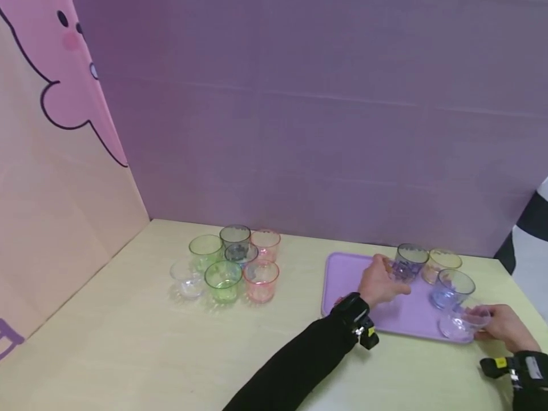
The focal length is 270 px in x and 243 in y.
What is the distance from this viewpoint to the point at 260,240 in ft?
2.150

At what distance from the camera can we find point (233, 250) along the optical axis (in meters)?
0.635

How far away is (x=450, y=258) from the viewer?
60.8cm

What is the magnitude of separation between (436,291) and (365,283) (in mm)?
210

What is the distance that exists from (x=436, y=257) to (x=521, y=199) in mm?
289

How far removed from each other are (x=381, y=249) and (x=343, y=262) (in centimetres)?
18.9

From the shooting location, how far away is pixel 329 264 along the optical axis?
26.06 inches

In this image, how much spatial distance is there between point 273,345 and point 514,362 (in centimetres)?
40.5

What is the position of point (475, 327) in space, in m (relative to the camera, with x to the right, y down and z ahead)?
(0.373, 0.250, 0.466)

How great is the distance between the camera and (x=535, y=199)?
0.588 meters

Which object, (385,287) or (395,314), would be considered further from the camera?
(395,314)

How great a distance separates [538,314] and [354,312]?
0.490 meters

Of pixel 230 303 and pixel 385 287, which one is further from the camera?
pixel 230 303

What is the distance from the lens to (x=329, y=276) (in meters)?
0.627

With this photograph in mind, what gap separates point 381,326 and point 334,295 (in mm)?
113

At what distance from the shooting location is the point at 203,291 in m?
0.602

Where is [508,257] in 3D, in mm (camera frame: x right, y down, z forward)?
(633, 156, 673)

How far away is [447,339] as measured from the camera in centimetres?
50.9

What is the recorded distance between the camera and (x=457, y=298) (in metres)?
0.524

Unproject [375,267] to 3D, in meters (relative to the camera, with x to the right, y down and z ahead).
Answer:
(0.205, 0.139, 0.532)
